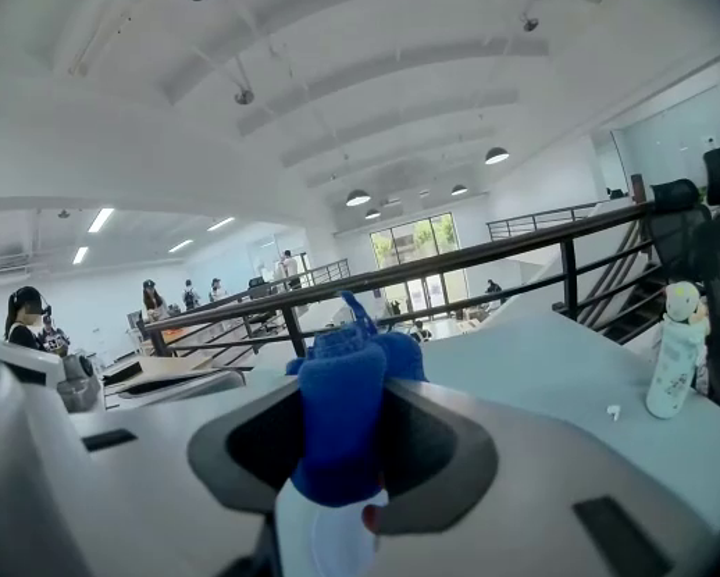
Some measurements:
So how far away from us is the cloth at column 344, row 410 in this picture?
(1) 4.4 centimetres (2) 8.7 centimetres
2
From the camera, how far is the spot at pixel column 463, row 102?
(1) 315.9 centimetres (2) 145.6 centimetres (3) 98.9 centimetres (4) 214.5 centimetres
1
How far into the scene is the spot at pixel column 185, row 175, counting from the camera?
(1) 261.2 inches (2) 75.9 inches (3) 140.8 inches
2
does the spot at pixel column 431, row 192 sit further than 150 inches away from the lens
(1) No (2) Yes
2
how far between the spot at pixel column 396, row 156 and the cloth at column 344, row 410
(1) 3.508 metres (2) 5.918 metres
2
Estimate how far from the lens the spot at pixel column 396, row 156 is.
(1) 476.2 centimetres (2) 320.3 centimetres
1
